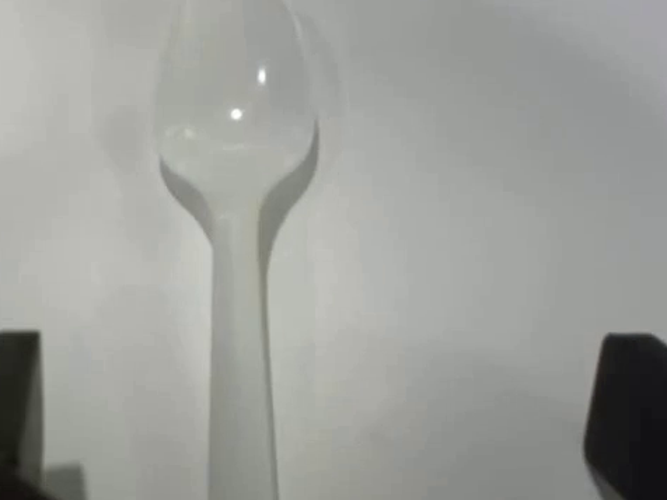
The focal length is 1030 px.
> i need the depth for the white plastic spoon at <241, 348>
17.9 centimetres
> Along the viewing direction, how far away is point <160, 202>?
19.5 centimetres
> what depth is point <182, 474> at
16.9 centimetres
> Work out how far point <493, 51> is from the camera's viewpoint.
21.5 centimetres
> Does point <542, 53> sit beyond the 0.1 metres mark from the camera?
yes
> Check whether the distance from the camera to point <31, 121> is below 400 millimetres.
yes
